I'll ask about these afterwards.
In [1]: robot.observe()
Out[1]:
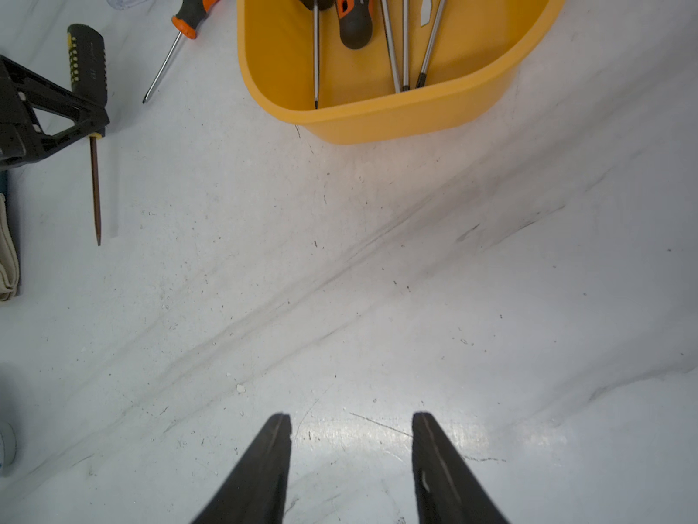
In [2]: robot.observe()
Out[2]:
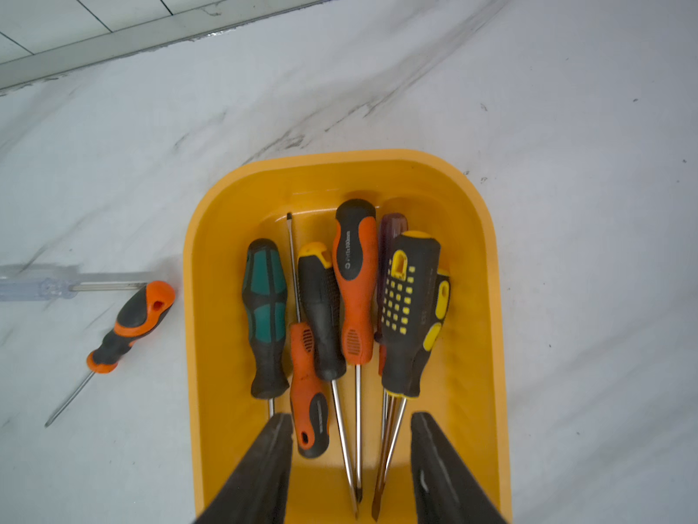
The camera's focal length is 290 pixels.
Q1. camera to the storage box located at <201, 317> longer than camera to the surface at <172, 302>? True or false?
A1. False

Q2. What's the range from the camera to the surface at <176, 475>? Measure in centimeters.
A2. Around 22.6 cm

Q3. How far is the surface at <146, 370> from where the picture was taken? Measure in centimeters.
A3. Around 23.0 cm

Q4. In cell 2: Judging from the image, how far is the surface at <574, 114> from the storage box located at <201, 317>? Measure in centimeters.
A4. Around 27.7 cm

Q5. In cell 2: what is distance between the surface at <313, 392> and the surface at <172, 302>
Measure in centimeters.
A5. Around 12.2 cm

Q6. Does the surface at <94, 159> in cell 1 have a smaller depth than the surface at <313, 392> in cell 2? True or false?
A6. False

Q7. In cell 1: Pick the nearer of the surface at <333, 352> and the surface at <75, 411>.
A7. The surface at <333, 352>

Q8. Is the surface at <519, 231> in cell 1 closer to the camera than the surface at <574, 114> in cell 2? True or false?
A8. True

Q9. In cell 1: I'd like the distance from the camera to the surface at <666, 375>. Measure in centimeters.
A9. Around 15.0 cm

